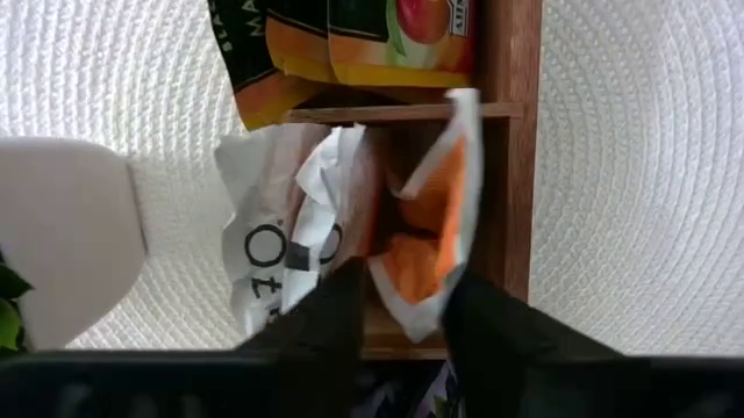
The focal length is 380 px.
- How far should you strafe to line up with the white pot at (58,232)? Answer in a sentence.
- Centering the tool tip on the white pot at (58,232) calls for a sideways translation of 10.5 cm to the left.
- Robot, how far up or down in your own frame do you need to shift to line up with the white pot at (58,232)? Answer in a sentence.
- In the wrist view, the vertical jog that puts the tool tip in line with the white pot at (58,232) is 1.1 cm up.
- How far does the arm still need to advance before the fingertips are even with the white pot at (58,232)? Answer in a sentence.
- Moving straight along its axis, the tool tip reaches the level of the white pot at (58,232) after 0.6 cm.
